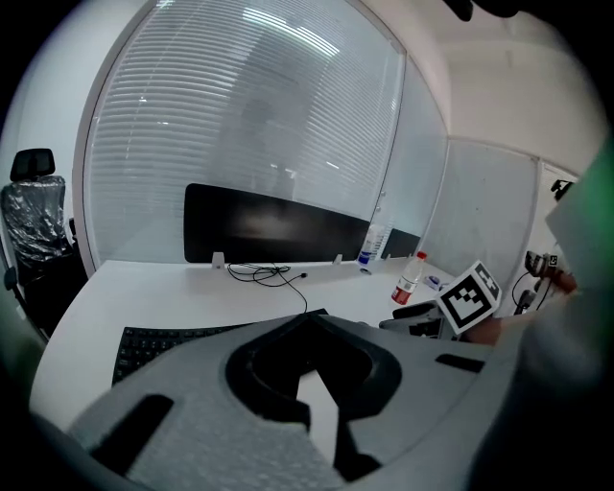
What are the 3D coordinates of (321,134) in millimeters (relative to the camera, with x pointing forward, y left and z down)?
(474, -56, -419)

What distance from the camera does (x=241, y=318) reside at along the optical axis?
0.288 m

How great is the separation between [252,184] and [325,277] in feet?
1.423

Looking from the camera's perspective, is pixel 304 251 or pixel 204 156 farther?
pixel 304 251

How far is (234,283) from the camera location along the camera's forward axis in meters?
0.391

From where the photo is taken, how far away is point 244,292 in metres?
0.367

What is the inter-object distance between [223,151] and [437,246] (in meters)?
1.920

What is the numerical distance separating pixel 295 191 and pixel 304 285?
0.340 m

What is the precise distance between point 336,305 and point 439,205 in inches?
66.73

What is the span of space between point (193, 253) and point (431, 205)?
1.903 m

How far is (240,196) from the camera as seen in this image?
0.383 metres

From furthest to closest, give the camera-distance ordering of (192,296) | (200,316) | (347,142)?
1. (347,142)
2. (192,296)
3. (200,316)

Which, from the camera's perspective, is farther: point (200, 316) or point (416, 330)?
point (200, 316)

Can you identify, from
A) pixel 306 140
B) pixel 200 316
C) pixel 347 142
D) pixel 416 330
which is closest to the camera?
pixel 416 330

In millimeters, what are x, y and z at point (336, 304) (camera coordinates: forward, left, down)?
(429, -91, 188)

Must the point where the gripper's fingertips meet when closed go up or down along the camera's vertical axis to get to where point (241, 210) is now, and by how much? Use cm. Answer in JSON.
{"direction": "up", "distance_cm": 15.4}

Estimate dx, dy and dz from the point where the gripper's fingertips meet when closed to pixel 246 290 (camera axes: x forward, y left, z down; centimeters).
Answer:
(27.1, 18.0, 7.6)

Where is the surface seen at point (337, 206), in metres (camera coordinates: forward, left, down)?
(0.640, -0.136, -0.172)

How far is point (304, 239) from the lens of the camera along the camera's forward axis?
0.563 m

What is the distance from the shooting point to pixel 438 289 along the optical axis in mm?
719

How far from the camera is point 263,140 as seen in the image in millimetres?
391

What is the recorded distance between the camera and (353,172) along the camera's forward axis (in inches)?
24.13

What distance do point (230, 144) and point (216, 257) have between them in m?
0.350

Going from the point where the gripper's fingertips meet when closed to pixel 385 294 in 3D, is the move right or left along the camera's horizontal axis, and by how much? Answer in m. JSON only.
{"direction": "right", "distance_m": 0.320}

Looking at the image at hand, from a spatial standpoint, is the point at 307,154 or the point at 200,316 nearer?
the point at 200,316

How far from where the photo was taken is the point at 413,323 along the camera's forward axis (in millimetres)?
178

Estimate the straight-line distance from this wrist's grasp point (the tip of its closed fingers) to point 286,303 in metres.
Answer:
0.298
